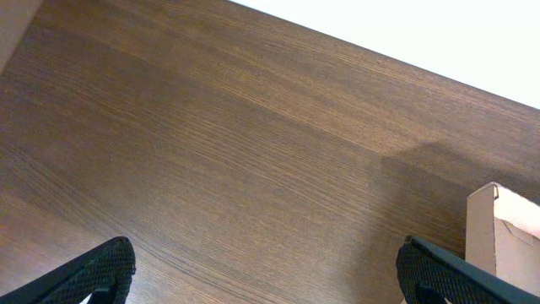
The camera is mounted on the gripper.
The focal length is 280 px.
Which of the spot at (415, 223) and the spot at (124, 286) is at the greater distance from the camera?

the spot at (415, 223)

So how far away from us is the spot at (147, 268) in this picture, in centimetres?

39.4 cm

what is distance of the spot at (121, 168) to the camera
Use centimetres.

42.0 cm

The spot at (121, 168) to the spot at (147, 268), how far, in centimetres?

15.5 cm

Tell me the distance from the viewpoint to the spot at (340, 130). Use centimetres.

41.3 cm

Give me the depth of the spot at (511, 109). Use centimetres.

40.6 cm

